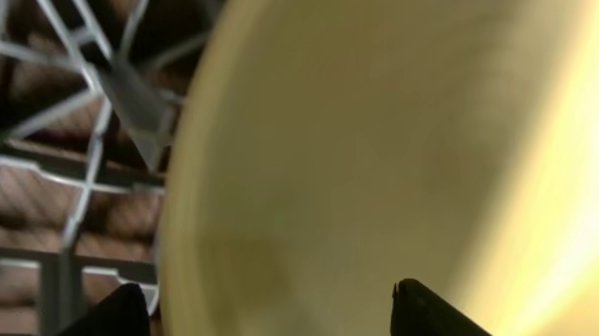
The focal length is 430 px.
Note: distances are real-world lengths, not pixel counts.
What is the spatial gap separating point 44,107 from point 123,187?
0.038 meters

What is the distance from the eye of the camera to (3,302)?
16.6 cm

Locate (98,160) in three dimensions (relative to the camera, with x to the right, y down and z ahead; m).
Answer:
(-0.071, -0.003, 0.146)

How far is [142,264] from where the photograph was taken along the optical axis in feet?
0.579

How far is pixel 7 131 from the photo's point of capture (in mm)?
134

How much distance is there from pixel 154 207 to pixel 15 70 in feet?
0.242

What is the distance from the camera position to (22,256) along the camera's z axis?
148 mm

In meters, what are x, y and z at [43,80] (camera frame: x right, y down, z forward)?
(-0.085, -0.029, 0.135)

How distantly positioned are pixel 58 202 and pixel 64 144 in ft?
0.085

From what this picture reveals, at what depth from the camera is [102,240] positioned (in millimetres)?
175

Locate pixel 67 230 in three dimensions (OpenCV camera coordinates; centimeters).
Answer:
(-9.3, 2.5, 16.6)

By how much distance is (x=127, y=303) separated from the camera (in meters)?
0.087

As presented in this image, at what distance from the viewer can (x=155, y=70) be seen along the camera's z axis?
5.90 inches

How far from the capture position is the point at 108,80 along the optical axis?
125 millimetres

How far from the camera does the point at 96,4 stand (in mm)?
134

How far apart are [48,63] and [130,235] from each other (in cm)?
8.0
